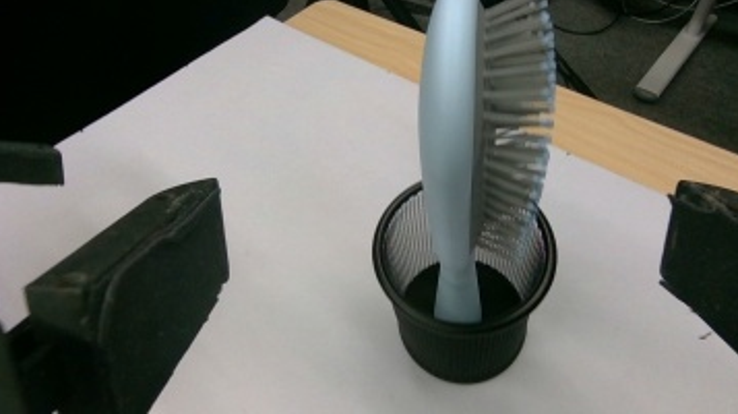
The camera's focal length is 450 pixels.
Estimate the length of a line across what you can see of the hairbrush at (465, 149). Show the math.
Actual size: about 4.2 cm
Endpoints: (420, 147), (548, 155)
Apparent size = sqrt((548 - 420)^2 + (155 - 147)^2) = 128 px
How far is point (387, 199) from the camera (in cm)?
36.5
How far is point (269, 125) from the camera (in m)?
0.433
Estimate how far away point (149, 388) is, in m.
0.063
